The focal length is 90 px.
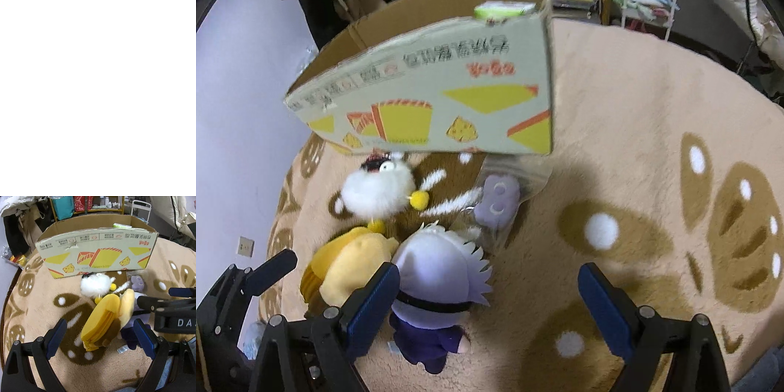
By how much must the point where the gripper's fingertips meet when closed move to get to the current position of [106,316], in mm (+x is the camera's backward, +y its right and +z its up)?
(27, 6, 10)

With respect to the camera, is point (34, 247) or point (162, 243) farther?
point (34, 247)

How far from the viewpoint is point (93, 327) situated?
102 mm

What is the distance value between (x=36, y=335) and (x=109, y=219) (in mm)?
367

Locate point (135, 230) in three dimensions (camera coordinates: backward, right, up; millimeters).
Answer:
(-127, 64, 113)

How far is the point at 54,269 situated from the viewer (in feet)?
0.631

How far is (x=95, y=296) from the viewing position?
0.558 ft

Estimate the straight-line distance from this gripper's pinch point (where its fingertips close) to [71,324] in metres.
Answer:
0.075

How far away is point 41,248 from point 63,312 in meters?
0.138

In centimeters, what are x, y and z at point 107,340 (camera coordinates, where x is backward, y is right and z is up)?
(-9.6, 1.1, -5.2)

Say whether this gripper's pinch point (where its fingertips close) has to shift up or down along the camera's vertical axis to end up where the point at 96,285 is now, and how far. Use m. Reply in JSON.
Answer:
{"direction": "up", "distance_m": 0.049}

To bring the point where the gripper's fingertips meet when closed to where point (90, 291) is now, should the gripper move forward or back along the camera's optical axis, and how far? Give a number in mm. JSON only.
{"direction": "forward", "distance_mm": 31}

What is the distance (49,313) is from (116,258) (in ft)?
0.624

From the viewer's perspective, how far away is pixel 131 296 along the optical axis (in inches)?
4.87

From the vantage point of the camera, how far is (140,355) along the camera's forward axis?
5.49 inches

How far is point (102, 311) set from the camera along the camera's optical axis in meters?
0.109

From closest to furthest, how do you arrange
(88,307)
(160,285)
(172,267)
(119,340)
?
(119,340) → (88,307) → (160,285) → (172,267)

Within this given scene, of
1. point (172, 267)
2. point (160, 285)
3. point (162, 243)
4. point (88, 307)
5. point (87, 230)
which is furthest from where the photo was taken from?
point (162, 243)

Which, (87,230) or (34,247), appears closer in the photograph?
(87,230)

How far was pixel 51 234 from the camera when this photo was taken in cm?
18.7

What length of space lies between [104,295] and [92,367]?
144 mm

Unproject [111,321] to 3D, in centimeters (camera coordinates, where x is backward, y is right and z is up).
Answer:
(-10.0, 1.4, -3.1)

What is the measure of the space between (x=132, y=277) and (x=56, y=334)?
0.649 feet

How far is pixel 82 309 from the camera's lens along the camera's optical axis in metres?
0.185

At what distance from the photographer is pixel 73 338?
6.30 inches

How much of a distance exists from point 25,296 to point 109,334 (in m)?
0.271

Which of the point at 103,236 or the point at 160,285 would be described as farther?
the point at 160,285
